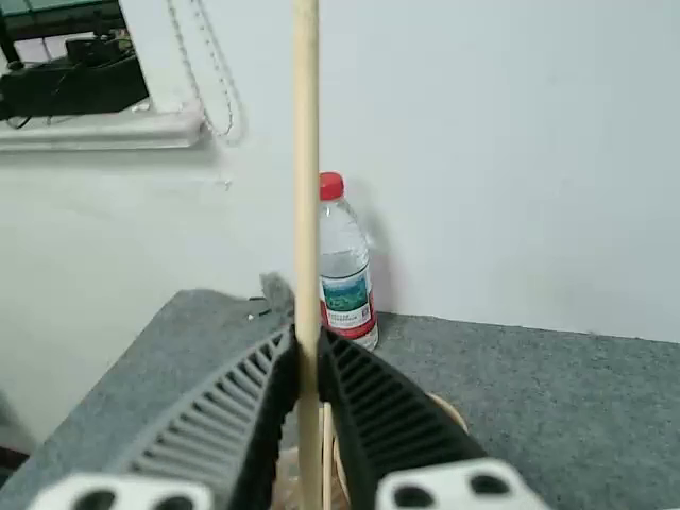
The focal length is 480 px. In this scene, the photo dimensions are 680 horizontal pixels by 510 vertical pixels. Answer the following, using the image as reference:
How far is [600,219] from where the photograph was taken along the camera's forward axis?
47.9cm

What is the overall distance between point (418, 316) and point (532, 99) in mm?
291

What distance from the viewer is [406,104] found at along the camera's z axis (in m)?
0.472

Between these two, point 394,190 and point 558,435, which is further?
point 394,190

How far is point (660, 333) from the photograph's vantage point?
1.735 ft

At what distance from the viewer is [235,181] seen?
0.581 metres

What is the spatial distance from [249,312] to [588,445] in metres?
0.426

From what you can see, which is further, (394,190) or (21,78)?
(21,78)

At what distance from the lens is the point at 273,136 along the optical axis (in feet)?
1.749

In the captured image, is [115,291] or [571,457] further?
[115,291]

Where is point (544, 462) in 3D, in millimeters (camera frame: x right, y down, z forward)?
(185, 186, 433)

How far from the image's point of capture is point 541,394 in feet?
1.618

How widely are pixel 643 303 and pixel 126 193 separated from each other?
63.5cm

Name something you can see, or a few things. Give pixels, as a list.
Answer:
- single wooden chopstick [306,159]

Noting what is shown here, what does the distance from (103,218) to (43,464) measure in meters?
0.326

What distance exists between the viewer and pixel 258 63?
0.493 metres

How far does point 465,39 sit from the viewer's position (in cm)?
42.7

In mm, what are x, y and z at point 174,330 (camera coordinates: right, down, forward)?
(-221, 101, 650)
